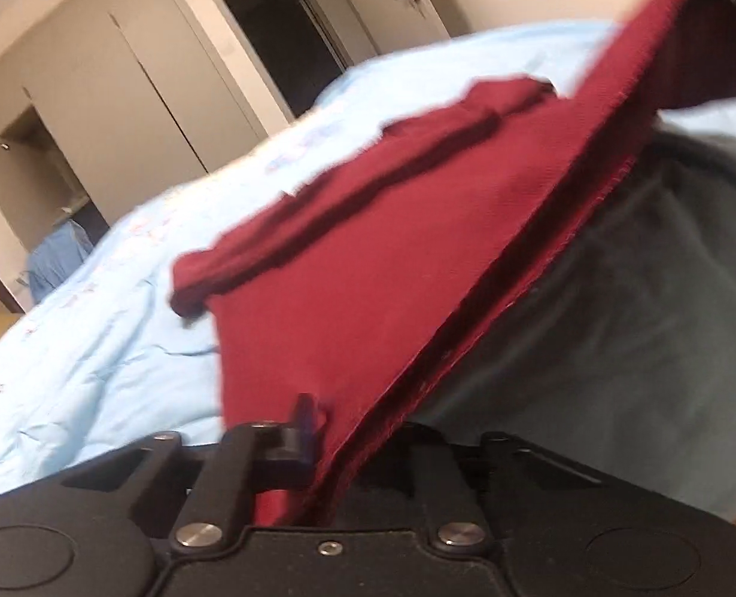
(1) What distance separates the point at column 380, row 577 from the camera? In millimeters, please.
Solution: 53 mm
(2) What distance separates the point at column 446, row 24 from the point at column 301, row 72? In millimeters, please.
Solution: 1893 mm
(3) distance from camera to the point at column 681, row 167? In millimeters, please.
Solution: 214 mm
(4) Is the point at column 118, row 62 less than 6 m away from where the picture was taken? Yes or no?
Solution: yes
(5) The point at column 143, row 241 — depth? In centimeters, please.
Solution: 119.9 cm
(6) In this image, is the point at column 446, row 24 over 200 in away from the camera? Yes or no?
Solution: no
